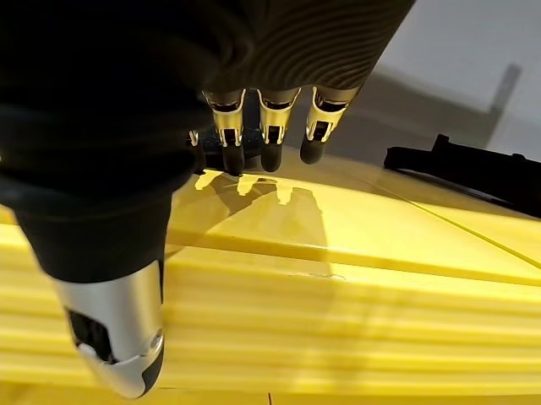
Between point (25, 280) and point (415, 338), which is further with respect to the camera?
point (415, 338)

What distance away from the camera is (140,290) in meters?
0.069

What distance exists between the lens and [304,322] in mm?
101

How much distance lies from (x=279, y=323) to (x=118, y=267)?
62mm

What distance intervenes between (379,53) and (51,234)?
0.321 feet

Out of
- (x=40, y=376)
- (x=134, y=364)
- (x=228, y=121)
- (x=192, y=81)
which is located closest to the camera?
(x=192, y=81)

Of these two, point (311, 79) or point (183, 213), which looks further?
point (183, 213)

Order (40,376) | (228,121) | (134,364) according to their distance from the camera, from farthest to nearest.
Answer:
(228,121) > (40,376) > (134,364)

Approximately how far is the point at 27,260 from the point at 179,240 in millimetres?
45

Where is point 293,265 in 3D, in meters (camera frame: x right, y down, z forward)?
(0.013, 0.018, 0.095)

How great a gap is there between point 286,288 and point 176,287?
0.037 meters

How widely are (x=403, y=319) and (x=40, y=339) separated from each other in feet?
0.442

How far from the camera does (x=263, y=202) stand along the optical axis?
0.461 ft

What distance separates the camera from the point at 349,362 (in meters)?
0.112

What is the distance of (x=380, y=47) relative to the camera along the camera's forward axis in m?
0.077

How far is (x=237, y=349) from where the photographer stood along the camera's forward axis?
0.339 feet

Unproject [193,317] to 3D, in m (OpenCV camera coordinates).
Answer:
(-0.023, 0.036, 0.095)

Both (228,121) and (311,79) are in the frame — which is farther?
(228,121)

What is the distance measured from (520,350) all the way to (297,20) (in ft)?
0.540

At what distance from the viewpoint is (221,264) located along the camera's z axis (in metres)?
0.089

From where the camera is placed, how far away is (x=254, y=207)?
0.424 feet

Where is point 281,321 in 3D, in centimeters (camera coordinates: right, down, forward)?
(0.9, 4.0, 10.0)

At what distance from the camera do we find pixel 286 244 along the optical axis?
102mm
